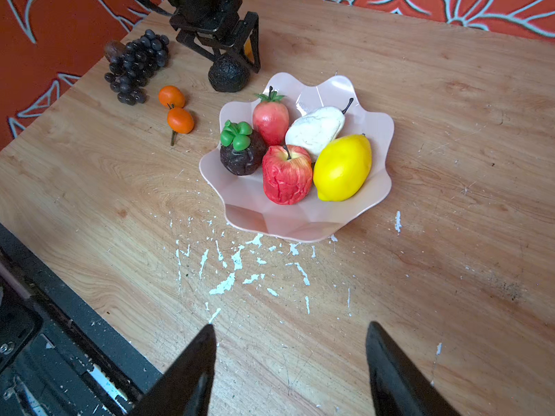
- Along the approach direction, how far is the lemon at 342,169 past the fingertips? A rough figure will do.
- Roughly 0.20 meters.
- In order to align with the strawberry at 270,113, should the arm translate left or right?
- Left.
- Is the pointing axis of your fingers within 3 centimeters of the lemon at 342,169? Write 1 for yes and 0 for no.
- 0
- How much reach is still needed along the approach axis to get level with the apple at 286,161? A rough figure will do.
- Roughly 0.22 meters.
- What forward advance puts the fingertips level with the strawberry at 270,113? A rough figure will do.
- Roughly 0.27 meters.
